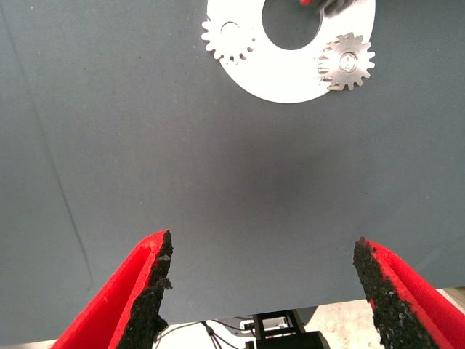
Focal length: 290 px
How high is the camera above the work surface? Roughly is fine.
It's 27 cm up.
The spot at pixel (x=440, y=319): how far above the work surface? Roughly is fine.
It's 22 cm up.
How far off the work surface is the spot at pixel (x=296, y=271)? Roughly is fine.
Its height is 0 cm.
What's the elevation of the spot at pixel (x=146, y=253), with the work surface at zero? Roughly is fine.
Its height is 20 cm.
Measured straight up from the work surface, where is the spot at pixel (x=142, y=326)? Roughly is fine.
It's 22 cm up.
